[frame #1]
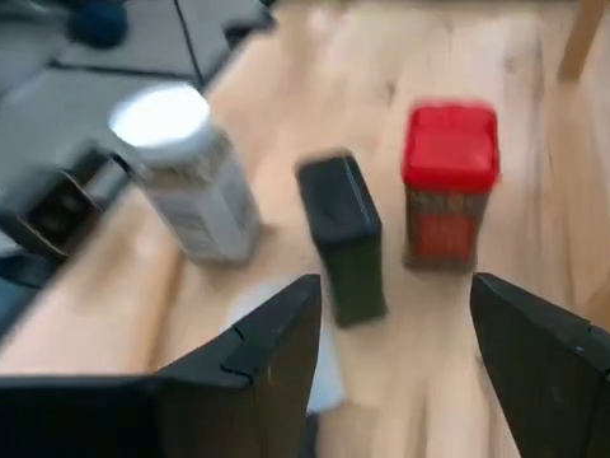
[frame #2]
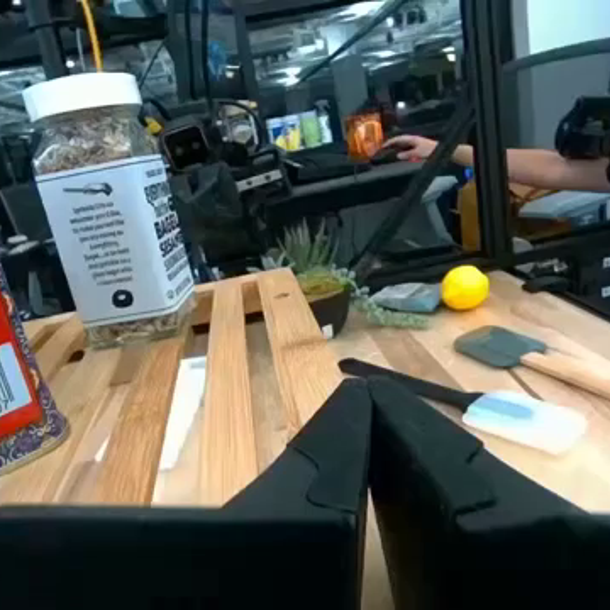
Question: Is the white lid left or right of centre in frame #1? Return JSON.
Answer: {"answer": "left"}

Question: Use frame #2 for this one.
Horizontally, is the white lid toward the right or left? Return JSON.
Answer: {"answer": "left"}

